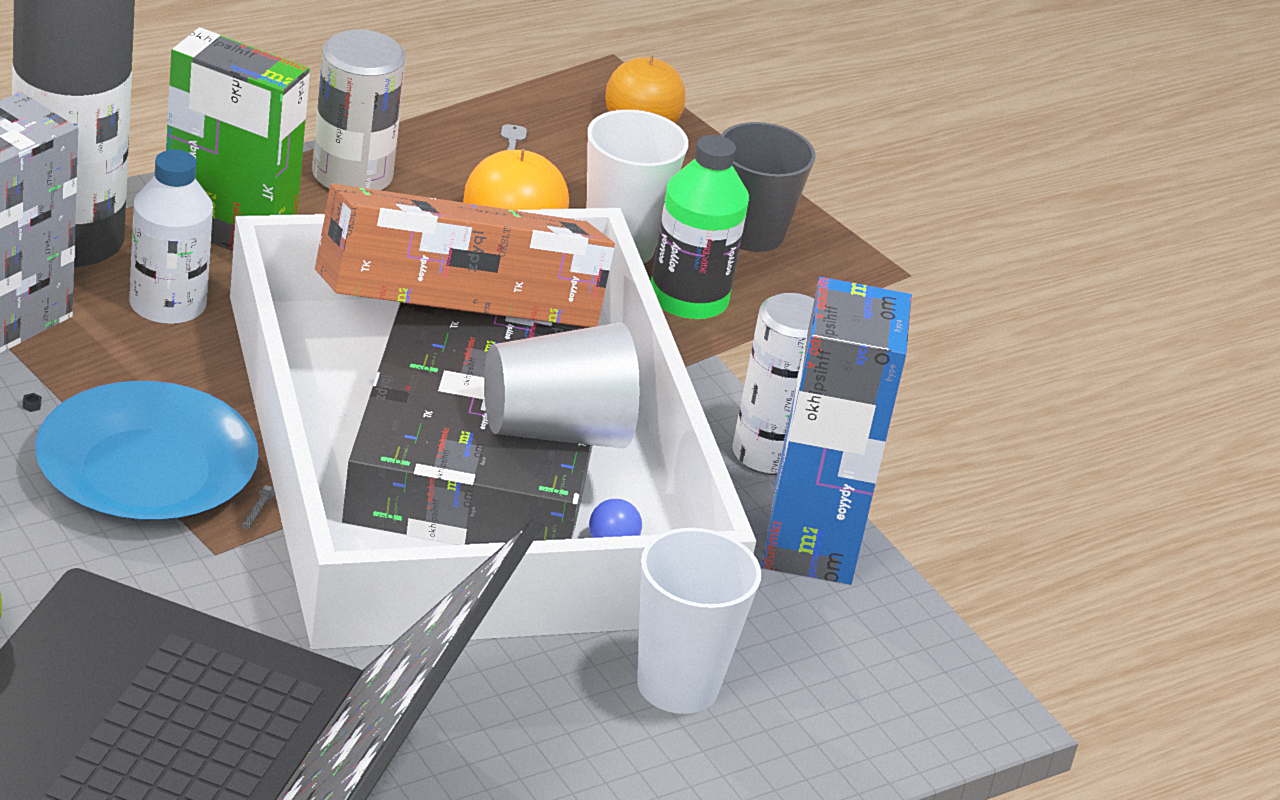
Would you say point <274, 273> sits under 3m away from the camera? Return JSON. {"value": true}
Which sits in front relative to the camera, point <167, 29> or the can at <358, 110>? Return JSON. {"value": "can at <358, 110>"}
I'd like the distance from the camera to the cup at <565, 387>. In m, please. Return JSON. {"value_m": 2.12}
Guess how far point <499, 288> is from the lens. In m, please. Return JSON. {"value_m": 2.24}
